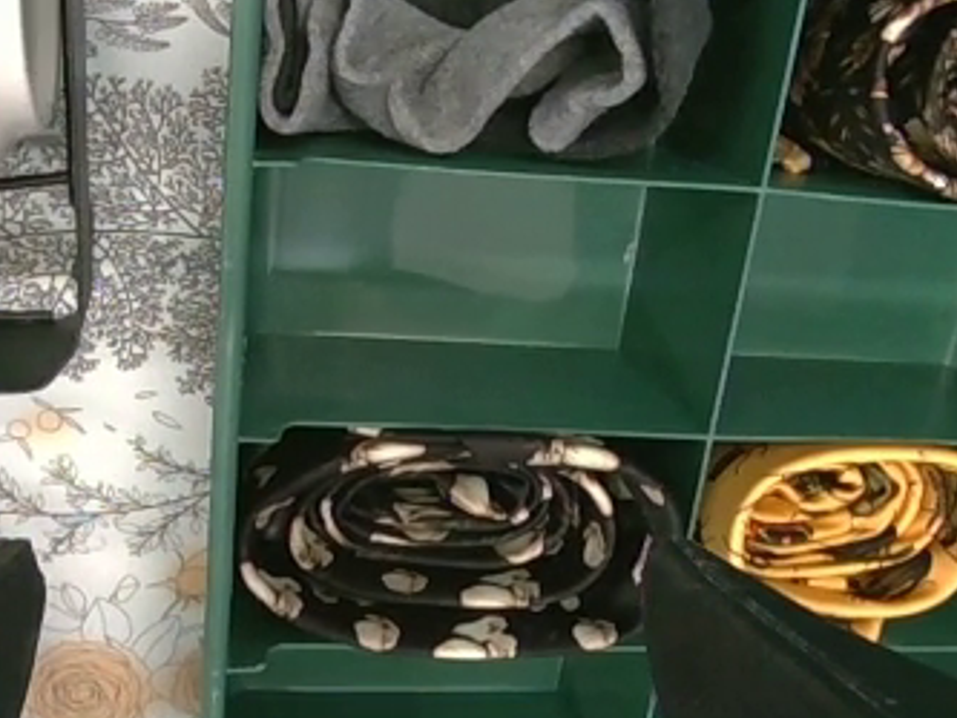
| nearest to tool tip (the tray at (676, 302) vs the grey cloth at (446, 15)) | grey cloth |
